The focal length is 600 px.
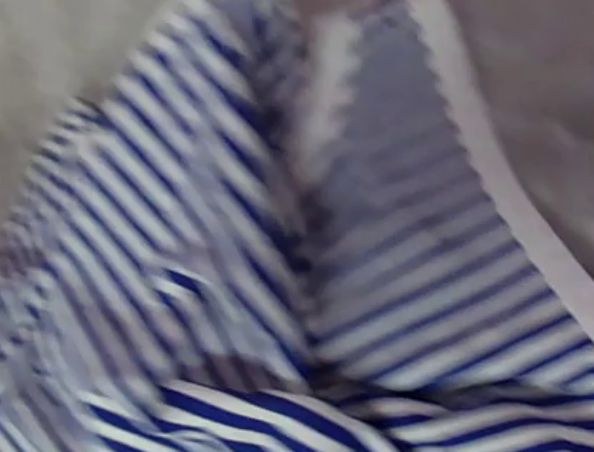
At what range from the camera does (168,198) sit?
192 mm

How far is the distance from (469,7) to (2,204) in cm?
25.7

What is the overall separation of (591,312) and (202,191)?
0.413 ft

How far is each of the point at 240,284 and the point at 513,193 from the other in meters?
0.092

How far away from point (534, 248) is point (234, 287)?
9.4 centimetres

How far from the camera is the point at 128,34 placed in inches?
10.86

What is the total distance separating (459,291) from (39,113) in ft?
0.789

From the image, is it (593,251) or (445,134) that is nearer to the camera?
(593,251)

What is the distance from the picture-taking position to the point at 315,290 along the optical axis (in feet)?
0.634

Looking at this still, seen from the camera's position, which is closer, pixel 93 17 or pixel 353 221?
pixel 353 221

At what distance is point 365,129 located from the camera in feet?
0.665

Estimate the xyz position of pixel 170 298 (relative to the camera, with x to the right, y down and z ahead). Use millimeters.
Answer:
(-41, 23, 191)

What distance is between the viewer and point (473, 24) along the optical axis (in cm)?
20.2

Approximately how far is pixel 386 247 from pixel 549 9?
0.342 feet

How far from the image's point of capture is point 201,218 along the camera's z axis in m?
0.187

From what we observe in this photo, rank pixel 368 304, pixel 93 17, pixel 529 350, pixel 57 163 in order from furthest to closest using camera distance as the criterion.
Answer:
pixel 93 17
pixel 57 163
pixel 368 304
pixel 529 350

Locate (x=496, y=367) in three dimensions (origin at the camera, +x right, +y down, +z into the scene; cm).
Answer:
(6.0, 4.2, 17.0)

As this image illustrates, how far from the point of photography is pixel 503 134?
19.2 cm

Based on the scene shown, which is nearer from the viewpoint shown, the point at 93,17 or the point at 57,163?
the point at 57,163

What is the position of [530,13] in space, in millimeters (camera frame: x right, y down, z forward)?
(80, -78, 193)

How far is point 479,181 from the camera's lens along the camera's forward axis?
18.9cm

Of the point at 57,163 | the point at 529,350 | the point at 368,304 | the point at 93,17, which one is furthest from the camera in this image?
the point at 93,17

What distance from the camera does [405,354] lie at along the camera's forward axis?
18.1cm
